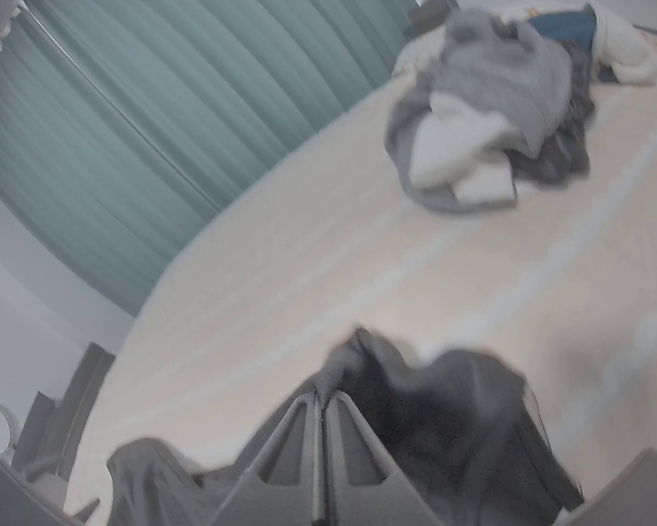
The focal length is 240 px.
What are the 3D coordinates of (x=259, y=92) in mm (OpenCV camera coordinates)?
(-360, -928, 1092)

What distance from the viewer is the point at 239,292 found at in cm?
36.5

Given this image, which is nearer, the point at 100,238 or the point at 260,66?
the point at 260,66

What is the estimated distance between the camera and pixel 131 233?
1.447 meters

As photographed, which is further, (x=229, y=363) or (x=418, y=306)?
(x=229, y=363)

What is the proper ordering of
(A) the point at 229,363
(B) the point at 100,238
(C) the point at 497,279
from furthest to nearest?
(B) the point at 100,238, (A) the point at 229,363, (C) the point at 497,279

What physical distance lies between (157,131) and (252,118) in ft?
1.928

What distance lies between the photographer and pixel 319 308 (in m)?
0.229

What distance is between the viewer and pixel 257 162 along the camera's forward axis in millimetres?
1324

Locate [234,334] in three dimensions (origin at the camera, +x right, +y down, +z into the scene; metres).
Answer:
(-0.125, 0.095, 0.291)

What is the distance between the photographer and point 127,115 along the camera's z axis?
38.93 inches

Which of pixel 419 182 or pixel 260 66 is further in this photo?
pixel 260 66

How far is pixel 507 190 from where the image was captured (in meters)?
0.157

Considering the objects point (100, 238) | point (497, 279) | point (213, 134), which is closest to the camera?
point (497, 279)

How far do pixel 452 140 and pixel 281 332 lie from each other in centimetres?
23.7

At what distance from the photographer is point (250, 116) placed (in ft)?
3.809

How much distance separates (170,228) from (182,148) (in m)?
0.591

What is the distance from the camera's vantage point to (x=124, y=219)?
1.375m

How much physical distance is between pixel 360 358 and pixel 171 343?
1.503 ft

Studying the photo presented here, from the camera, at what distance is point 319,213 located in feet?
1.230

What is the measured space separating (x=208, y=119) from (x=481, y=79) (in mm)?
1446

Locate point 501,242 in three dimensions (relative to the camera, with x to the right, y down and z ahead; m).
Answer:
(0.131, -0.016, 0.156)

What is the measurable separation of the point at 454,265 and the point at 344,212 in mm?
187
